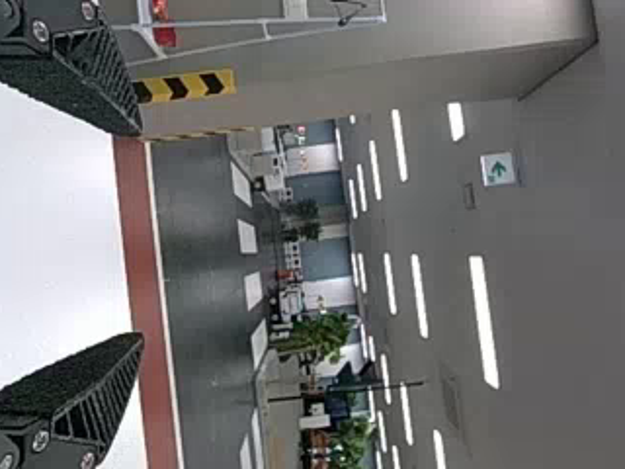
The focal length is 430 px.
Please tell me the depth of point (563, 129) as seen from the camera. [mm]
2556 mm.
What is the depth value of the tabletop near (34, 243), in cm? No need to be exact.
46 cm.
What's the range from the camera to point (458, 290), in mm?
4799 mm.
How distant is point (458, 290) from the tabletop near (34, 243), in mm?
4796 mm.
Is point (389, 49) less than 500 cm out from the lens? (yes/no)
Yes.
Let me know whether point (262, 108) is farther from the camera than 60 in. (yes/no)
Yes.
